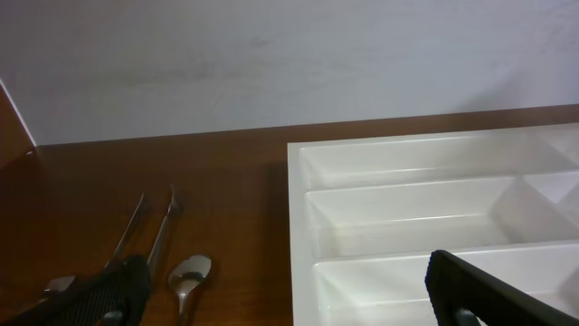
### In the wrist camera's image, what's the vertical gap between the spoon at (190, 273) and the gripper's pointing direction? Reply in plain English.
The gripper's vertical error to the spoon at (190, 273), expressed in its own frame, is 16.4 cm down.

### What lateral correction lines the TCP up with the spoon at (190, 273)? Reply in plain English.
The off-center distance of the spoon at (190, 273) from the gripper centerline is 10.4 cm to the left.

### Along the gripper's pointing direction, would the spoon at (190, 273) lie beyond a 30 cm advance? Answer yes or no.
no

